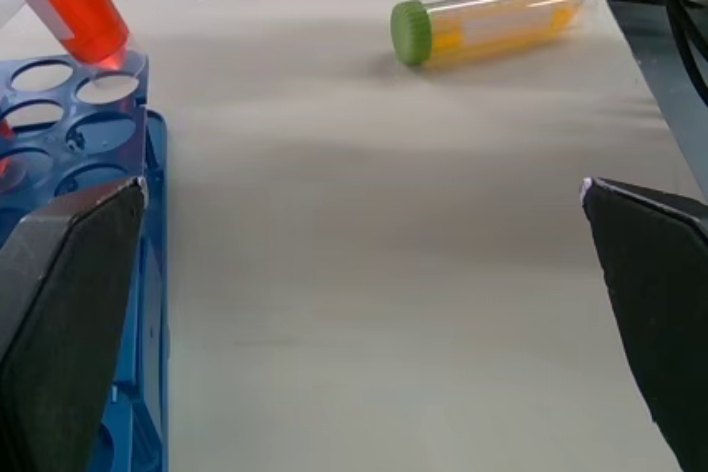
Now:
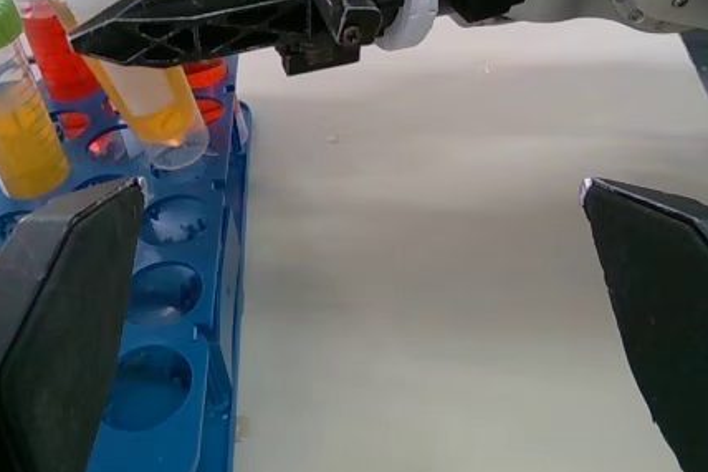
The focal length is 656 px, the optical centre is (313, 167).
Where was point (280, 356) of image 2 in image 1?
[208, 404]
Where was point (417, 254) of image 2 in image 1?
[357, 278]
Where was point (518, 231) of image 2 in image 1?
[463, 249]
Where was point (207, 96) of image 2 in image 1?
[117, 112]
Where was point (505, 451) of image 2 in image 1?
out of view
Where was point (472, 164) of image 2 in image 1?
[413, 175]
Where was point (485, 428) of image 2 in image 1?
out of view
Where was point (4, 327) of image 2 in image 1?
on the gripper
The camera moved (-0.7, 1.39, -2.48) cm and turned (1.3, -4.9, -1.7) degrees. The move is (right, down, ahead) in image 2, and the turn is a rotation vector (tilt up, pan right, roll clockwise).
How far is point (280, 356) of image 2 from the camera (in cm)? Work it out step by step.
Match in image 1: (208, 404)
Lens distortion: small
With the camera's turn undone = (208, 404) rotated by (-1.3, 4.9, 1.7) degrees = (257, 416)
Shift in y = 416 - 356 = 60 px
Pixels from centre = 416 - 167 = 249 px
Depth = (focal length × move down - pixels from centre × move ahead) / shift = (656 × 1.39 - 249 × (-2.48)) / 60 = (911.84 - (-617.52)) / 60 = 1529.36 / 60 = 25.5 cm
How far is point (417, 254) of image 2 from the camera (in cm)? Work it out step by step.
Match in image 1: (357, 278)
Lens distortion: small
With the camera's turn undone = (357, 278) rotated by (-1.3, 4.9, 1.7) degrees = (411, 297)
Shift in y = 297 - 254 = 43 px
Pixels from centre = 297 - 167 = 130 px
Depth = (focal length × move down - pixels from centre × move ahead) / shift = (656 × 1.39 - 130 × (-2.48)) / 43 = (911.84 - (-322.4)) / 43 = 1234.24 / 43 = 28.7 cm
